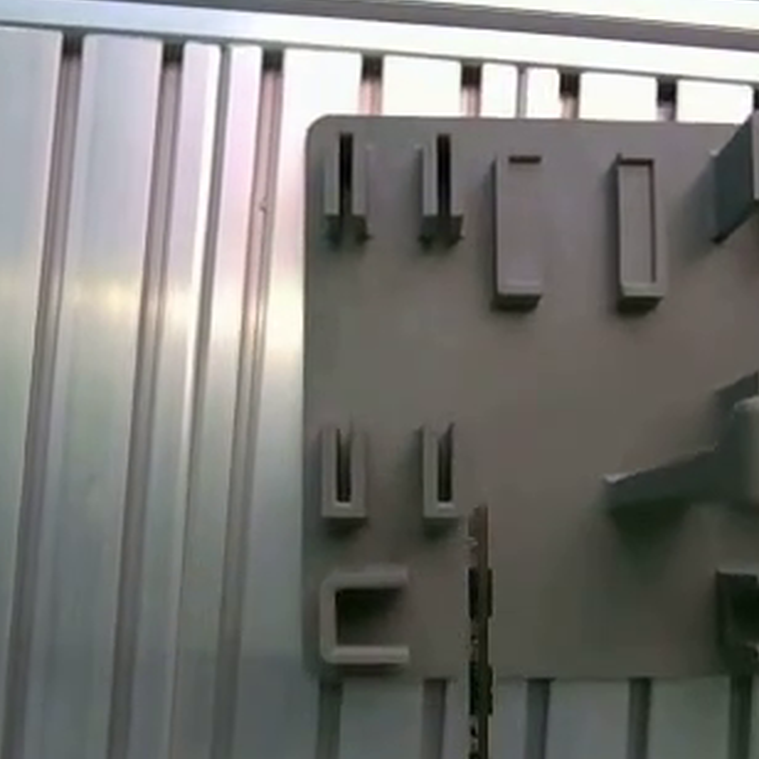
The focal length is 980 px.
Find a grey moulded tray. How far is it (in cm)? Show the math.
Location: (570, 321)
Edge pixels: (581, 121), (581, 676)
Apparent size = 676 - 121 = 555 px
Actual size ≈ 21.5 cm
Distance from the camera = focal length * actual size / apparent size = 980 * 21.5 / 555 = 38.0 cm
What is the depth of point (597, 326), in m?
0.376
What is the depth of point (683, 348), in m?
0.377
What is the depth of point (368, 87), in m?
0.389
